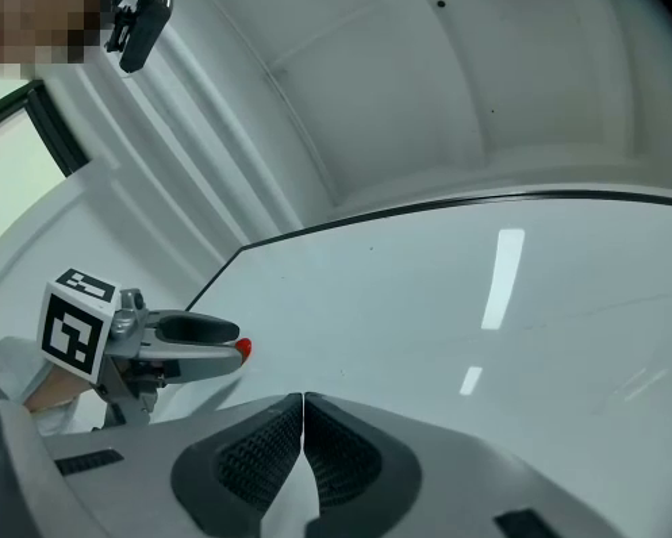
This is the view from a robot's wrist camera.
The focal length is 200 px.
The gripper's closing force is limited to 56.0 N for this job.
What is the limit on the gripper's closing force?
The closing force is limited to 56.0 N.
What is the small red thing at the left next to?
the tip of the left gripper
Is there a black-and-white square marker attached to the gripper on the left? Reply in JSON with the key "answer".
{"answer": "yes"}
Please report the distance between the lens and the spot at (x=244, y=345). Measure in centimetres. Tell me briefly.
Depth: 20.1 centimetres.
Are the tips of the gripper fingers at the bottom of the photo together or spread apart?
The tips of the gripper fingers are together.
